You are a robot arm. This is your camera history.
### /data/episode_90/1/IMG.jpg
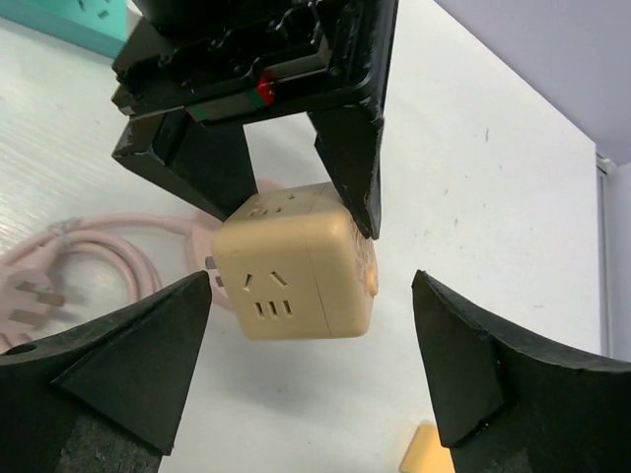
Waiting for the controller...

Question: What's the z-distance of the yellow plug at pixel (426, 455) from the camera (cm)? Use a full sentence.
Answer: Relative to the camera, the yellow plug at pixel (426, 455) sits at a depth of 30.4 cm.

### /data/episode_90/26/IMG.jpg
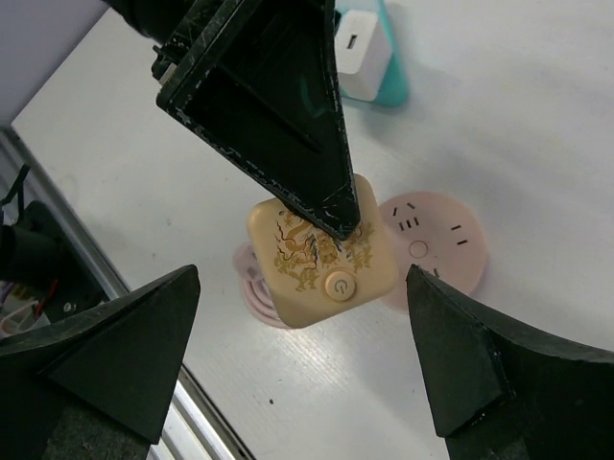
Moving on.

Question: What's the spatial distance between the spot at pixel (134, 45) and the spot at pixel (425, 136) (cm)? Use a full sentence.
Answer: The vector from the spot at pixel (134, 45) to the spot at pixel (425, 136) has a length of 46.0 cm.

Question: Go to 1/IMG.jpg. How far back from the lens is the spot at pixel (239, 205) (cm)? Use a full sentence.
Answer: Measured from the camera, the spot at pixel (239, 205) is 18.9 cm away.

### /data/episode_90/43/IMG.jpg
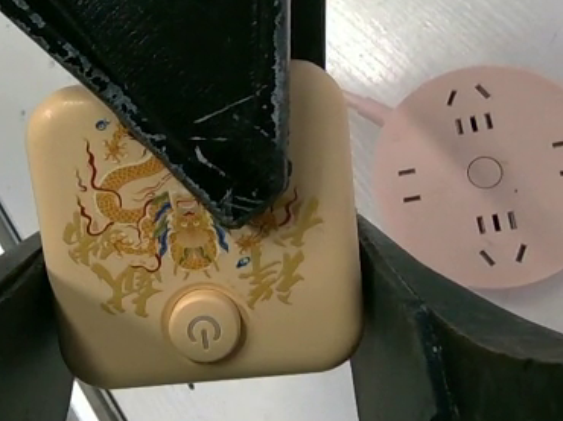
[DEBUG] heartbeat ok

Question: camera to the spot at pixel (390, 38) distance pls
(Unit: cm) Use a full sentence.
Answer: The spot at pixel (390, 38) is at a depth of 32.1 cm.

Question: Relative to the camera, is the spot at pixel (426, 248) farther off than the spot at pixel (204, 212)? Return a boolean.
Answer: True

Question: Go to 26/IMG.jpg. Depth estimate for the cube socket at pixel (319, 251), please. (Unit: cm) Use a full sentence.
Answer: The z-distance from the camera to the cube socket at pixel (319, 251) is 15.6 cm.

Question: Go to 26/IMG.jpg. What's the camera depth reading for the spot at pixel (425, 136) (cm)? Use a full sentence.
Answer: Looking through the camera, the spot at pixel (425, 136) is about 35.8 cm away.

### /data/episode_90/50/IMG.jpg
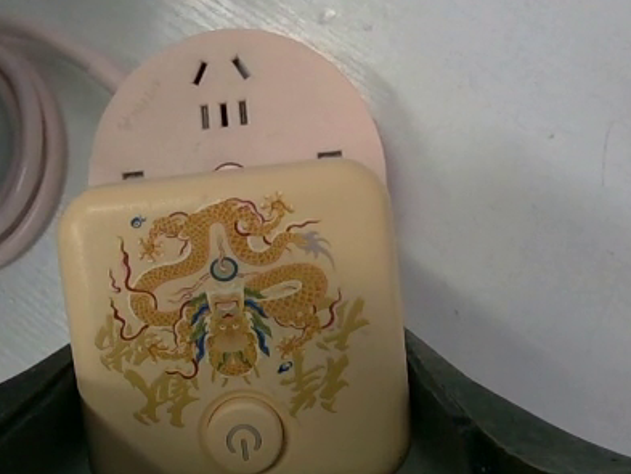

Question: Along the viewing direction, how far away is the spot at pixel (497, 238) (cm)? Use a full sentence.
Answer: The estimated depth of the spot at pixel (497, 238) from the camera is 22.4 cm.

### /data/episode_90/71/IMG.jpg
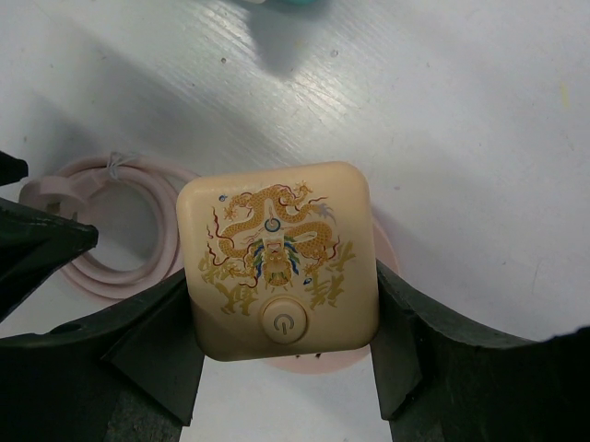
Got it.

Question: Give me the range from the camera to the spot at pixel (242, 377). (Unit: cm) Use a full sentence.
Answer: From the lens, the spot at pixel (242, 377) is about 23.5 cm away.

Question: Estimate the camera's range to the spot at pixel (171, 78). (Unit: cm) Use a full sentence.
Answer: The distance from the camera to the spot at pixel (171, 78) is 21.3 cm.

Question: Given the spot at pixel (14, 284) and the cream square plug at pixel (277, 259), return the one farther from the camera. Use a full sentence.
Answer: When the spot at pixel (14, 284) and the cream square plug at pixel (277, 259) are compared by camera distance, the farther is the spot at pixel (14, 284).

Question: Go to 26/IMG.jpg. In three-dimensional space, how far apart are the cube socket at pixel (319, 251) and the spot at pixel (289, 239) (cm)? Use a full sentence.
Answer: distance from the cube socket at pixel (319, 251) to the spot at pixel (289, 239) is roughly 1.4 cm

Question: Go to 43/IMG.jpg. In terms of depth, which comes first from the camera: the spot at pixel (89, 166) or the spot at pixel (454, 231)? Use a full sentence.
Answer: Depth-wise, of the spot at pixel (89, 166) and the spot at pixel (454, 231), the nearer is the spot at pixel (89, 166).

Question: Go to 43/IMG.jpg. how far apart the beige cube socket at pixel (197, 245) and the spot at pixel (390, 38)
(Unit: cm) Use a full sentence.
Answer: From the beige cube socket at pixel (197, 245) to the spot at pixel (390, 38) it is 25.0 cm.

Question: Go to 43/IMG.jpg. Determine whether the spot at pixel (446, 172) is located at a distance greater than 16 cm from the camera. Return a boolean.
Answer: True

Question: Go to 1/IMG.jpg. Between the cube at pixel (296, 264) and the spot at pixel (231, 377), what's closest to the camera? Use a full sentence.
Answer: Between the cube at pixel (296, 264) and the spot at pixel (231, 377), the one that comes first in depth is the cube at pixel (296, 264).

